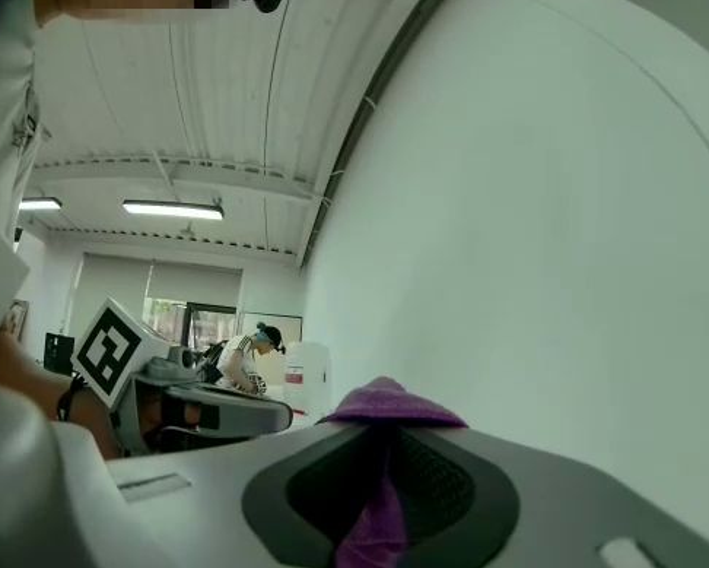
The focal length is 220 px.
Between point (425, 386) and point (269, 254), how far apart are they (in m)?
4.293

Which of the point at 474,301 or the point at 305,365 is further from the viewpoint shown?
the point at 305,365

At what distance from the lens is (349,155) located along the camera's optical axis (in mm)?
1864

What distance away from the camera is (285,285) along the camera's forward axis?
13.616 feet

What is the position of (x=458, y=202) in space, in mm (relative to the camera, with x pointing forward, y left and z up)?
(427, -215, 180)

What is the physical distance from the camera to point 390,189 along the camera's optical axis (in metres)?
0.810

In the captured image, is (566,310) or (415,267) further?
(415,267)

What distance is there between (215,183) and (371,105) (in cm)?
165.3

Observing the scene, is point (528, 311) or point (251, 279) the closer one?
point (528, 311)

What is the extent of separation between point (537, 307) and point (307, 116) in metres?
2.040

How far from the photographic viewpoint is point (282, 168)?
85.86 inches

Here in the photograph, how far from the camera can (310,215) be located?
8.648 ft

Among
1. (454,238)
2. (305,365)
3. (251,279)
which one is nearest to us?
(454,238)

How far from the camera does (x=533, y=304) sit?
0.239 m

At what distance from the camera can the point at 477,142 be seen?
388 mm

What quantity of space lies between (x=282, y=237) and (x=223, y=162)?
5.564ft

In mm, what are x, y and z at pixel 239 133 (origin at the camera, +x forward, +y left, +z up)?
(1741, 1048, 1330)

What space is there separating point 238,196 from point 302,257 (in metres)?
1.528

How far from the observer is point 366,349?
0.793m

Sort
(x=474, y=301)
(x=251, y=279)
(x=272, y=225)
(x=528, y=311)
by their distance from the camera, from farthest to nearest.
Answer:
(x=251, y=279) > (x=272, y=225) > (x=474, y=301) > (x=528, y=311)

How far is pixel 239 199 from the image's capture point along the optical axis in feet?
8.804

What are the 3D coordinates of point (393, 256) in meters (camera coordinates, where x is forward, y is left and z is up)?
(0.692, -0.121, 0.089)

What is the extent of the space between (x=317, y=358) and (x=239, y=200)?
2388 mm
